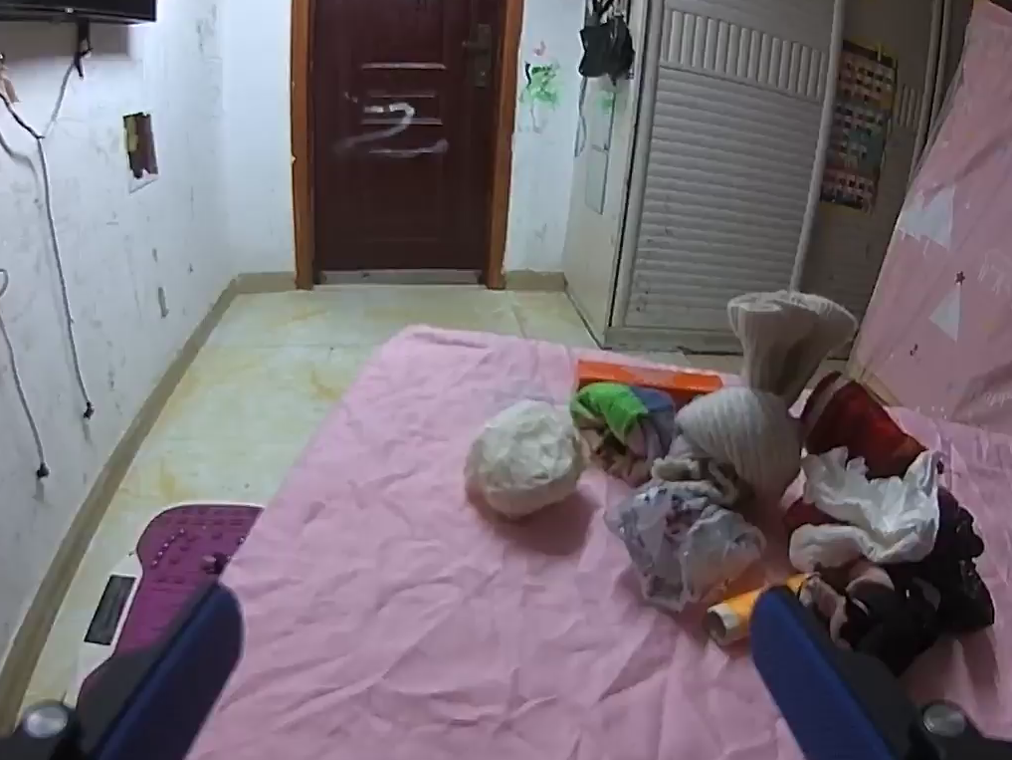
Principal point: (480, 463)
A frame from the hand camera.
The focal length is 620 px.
Question: Compute the position of the printed plastic wrapper relative to the camera in centimetres. Axis convention: x right, y down, z forward.
Answer: (7.3, 4.5, 23.4)

Question: Give the 3D coordinates of the small cardboard tube relative to the camera origin, in centimetres, with the axis convention x right, y down, z forward.
Answer: (9.1, 7.4, 21.5)

Question: The camera defines the axes x right, y down, z forward. What's the position of the white crumpled ball relative to it in centimetres?
Answer: (1.2, 1.4, 27.0)

